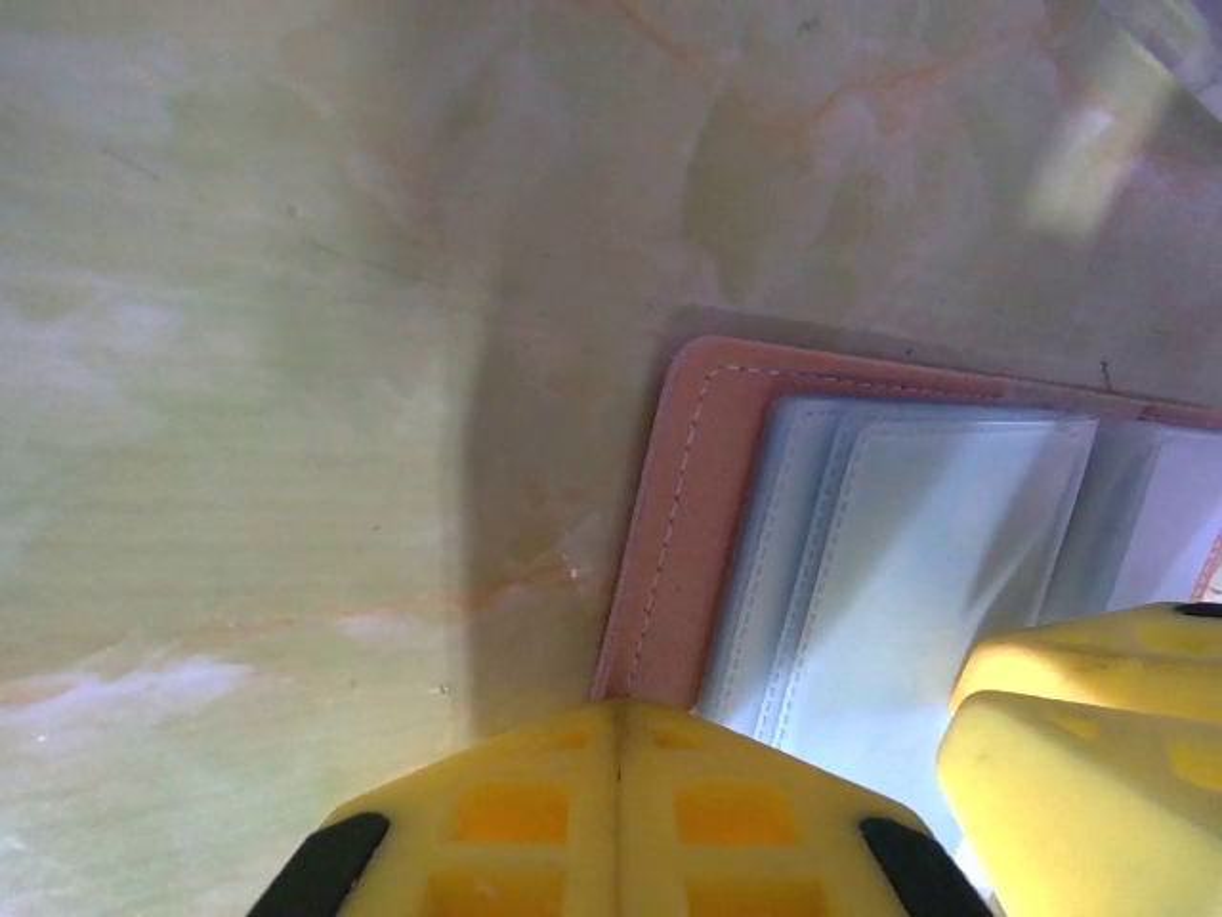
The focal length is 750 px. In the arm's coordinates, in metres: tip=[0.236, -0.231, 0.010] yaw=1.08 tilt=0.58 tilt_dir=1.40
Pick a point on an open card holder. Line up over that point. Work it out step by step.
Open card holder: at (673, 501)
Spot straight below the gripper: (619, 692)
Offset right in the image ≈ 0.005 m
Offset up in the image ≈ 0.027 m
Image right, in the arm's axes = (cos(yaw), sin(yaw)) = (cos(1.08), sin(1.08)) = (0.471, 0.882)
Image up, in the arm's axes = (-sin(yaw), cos(yaw)) = (-0.882, 0.471)
Move = offset right * image right + offset up * image up = 0.005 * (0.471, 0.882) + 0.027 * (-0.882, 0.471) = (-0.021, 0.017) m
Goal = tip + move = (0.236, -0.231) + (-0.021, 0.017) = (0.215, -0.214) m
Distance to move = sqrt((-0.021)^2 + 0.017^2) = 0.027 m
Lined up already (within 0.02 m)? 0.027 >= 0.02, so no
